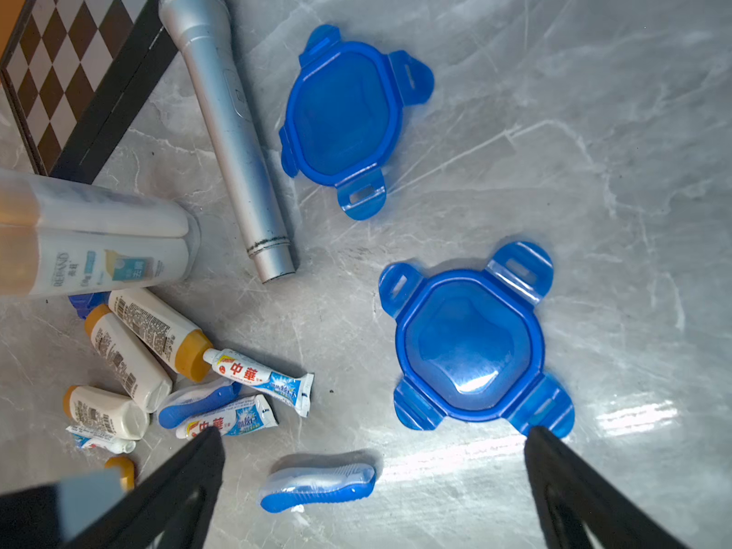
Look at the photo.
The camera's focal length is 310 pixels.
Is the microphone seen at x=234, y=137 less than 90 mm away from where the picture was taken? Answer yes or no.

no

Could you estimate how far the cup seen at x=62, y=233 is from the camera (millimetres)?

roughly 205 mm

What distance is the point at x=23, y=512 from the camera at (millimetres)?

roughly 105 mm

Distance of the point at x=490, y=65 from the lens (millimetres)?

roughly 178 mm

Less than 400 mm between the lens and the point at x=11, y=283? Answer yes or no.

yes

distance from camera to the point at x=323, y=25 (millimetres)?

roughly 211 mm

